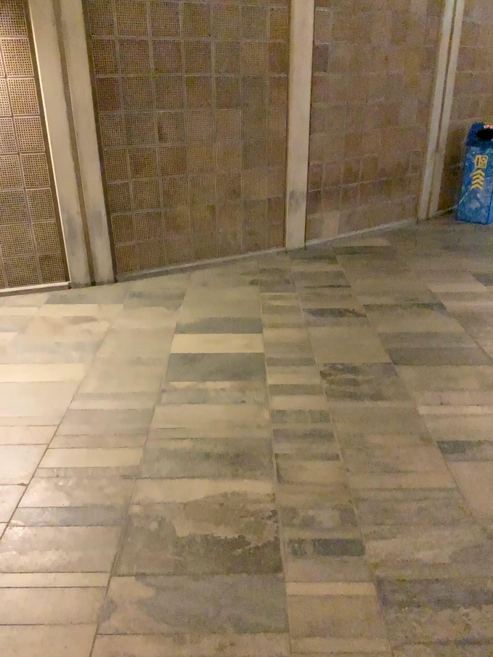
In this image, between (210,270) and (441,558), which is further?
(210,270)

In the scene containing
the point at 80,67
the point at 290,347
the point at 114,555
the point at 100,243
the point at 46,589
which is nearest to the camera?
the point at 46,589

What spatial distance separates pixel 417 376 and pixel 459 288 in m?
1.53

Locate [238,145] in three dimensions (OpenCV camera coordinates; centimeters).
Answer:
(-7, -159, 475)

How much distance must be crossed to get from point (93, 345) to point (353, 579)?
2.28 metres

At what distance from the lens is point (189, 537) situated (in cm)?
207

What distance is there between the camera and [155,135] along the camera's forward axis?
4.37 meters

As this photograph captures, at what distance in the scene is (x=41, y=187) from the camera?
4.14 m

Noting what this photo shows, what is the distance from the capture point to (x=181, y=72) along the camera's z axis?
14.0ft

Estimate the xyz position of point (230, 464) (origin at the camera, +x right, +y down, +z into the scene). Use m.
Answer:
(-0.07, 0.61, 2.47)

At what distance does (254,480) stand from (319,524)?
14.2 inches

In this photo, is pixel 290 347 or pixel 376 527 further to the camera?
pixel 290 347

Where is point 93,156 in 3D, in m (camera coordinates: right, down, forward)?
(-1.17, -1.31, 4.18)

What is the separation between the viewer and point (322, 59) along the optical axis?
491cm

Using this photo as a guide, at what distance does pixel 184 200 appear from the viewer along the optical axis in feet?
15.4

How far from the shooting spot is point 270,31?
14.8ft

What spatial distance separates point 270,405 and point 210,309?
1366mm

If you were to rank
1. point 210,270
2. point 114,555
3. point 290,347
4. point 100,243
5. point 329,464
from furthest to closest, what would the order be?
point 210,270
point 100,243
point 290,347
point 329,464
point 114,555

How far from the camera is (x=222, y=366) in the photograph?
10.8ft

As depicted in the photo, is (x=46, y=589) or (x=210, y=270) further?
(x=210, y=270)

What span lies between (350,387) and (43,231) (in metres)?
2.70

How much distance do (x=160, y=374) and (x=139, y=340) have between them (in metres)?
0.50

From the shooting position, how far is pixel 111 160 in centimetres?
427
